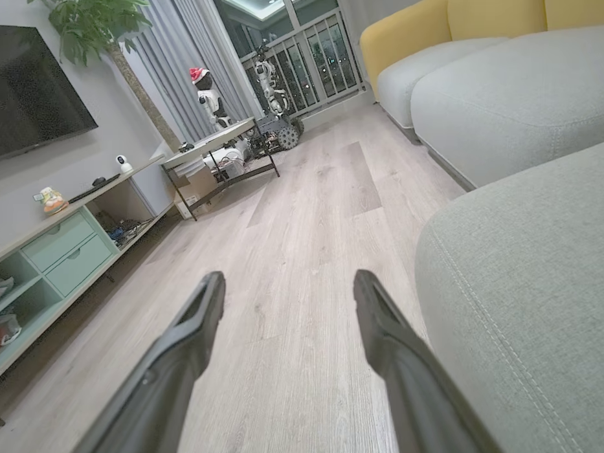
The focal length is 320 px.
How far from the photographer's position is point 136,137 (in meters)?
2.806

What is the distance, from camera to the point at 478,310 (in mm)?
322

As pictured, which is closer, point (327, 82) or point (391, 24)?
point (391, 24)

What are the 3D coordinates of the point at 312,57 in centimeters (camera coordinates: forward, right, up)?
(369.7, 11.8, 192.0)

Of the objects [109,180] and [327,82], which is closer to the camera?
[109,180]

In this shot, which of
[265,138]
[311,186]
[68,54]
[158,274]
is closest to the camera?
[158,274]

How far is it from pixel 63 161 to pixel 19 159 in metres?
0.287

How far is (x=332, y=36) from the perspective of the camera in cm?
357.6

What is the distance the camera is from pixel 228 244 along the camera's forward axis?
5.587 ft

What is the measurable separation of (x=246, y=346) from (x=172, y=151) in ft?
8.168

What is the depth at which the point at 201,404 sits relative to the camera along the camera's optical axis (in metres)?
0.821

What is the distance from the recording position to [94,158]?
2.321 m

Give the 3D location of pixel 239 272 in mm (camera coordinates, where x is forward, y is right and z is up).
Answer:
(1375, -265, -200)

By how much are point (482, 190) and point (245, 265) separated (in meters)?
1.070

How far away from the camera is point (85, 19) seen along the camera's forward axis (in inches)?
90.03

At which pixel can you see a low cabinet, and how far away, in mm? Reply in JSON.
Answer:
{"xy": [35, 254], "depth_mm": 1406}

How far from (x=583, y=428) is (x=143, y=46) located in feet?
13.331

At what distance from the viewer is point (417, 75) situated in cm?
166.8
